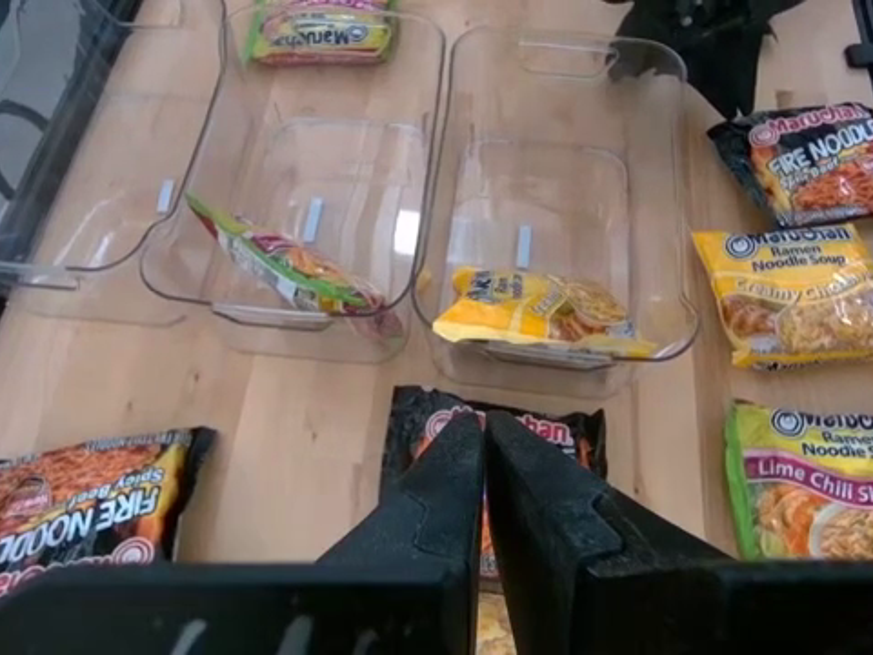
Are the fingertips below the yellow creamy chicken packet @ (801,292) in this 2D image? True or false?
true

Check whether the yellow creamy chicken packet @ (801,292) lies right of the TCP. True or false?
true

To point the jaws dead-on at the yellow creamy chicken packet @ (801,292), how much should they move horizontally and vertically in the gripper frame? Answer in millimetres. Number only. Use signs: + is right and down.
254, 61

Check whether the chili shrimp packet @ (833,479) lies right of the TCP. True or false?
true

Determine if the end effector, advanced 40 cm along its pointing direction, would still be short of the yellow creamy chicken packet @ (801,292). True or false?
false

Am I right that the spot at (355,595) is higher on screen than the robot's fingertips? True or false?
false

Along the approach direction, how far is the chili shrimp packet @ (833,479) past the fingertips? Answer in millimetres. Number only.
222

